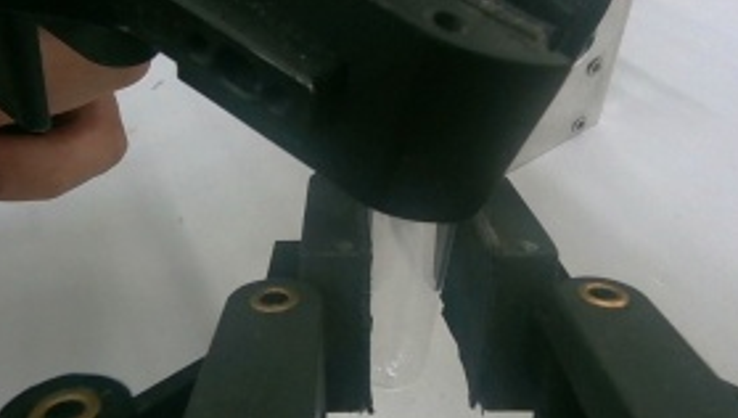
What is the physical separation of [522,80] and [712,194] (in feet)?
0.717

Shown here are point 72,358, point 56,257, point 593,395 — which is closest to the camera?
point 593,395

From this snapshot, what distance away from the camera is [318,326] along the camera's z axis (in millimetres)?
68

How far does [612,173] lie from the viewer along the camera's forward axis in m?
0.254

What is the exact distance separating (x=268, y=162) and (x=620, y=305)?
22.0 centimetres

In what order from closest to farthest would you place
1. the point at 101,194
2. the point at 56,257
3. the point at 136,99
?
1. the point at 56,257
2. the point at 101,194
3. the point at 136,99

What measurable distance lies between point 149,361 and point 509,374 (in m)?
0.163

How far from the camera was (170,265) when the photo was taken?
0.778 feet

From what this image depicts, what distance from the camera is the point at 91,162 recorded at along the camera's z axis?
138 millimetres

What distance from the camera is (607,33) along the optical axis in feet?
0.766

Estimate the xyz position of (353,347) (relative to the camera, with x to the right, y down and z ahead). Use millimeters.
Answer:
(-2, 19, 79)

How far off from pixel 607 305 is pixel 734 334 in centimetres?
16.0

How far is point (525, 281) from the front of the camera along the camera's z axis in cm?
7.8

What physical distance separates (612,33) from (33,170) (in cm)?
21.5

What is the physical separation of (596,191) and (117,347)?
0.667 feet

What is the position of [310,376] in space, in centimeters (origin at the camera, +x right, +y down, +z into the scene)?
(-0.6, 1.8, 6.0)

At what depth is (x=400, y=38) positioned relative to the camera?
0.196 feet

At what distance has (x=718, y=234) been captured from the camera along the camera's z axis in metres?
0.227

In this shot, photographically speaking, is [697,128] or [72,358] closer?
[72,358]

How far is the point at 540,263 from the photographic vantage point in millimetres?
78

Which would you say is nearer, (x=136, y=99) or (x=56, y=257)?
(x=56, y=257)

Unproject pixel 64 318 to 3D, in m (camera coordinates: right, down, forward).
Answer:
(-0.119, 0.043, 0.223)

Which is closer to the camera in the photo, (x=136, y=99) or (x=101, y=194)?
(x=101, y=194)
